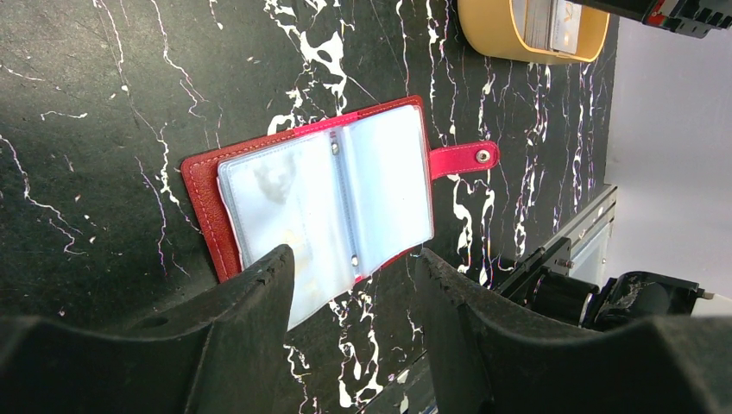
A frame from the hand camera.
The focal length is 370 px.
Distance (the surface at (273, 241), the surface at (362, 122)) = 82 mm
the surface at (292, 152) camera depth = 183 mm
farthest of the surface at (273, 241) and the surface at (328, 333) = the surface at (328, 333)
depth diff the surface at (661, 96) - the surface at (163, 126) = 356 mm
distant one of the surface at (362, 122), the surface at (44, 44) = the surface at (362, 122)
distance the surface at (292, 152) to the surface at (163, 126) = 57 mm
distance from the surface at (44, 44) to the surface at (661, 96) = 656 mm
